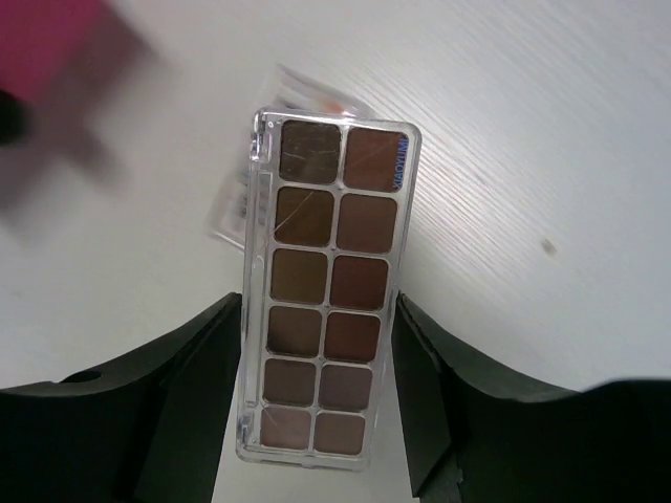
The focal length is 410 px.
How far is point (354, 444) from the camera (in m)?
0.153
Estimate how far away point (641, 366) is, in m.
0.233
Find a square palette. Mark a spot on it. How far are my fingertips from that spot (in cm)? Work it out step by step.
Where the fingertips would meet: at (318, 303), depth ≈ 14.9 cm
Square palette: at (322, 259), depth ≈ 13.3 cm
Ahead = object depth - fingertip depth = 13.3 - 14.9 = -1.6 cm
Right of the fingertips ≈ 0.2 cm
Down from the fingertips ≈ -1.6 cm
Total distance = sqrt(ahead^2 + right^2 + down^2) = sqrt((-1.6)^2 + 0.2^2 + (-1.6)^2) = 2.3 cm
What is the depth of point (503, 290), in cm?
24.2
